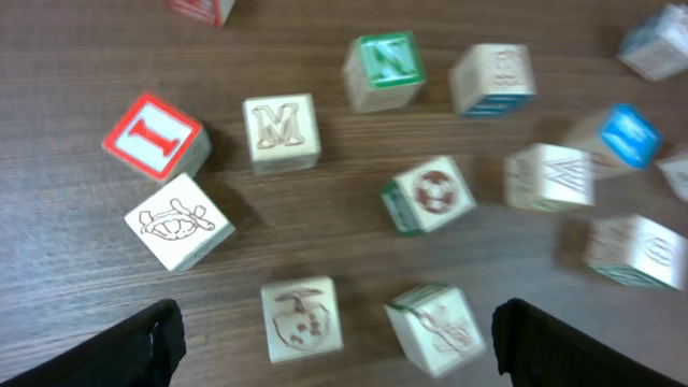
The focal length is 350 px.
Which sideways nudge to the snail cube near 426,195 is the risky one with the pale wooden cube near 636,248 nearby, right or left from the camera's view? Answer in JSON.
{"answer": "right"}
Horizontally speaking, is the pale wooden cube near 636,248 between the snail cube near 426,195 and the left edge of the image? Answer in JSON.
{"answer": "no"}
